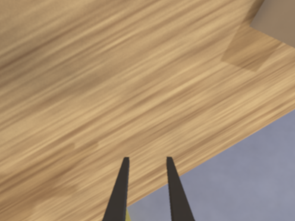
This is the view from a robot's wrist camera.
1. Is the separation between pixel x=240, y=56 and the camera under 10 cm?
no
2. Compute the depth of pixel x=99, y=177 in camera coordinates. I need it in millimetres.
approximately 194 mm
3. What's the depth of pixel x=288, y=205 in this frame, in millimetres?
approximately 460 mm
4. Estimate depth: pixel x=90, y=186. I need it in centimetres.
approximately 19.7 cm
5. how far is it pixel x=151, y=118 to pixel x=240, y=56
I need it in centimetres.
approximately 7.8 cm
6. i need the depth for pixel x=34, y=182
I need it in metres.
approximately 0.171 m
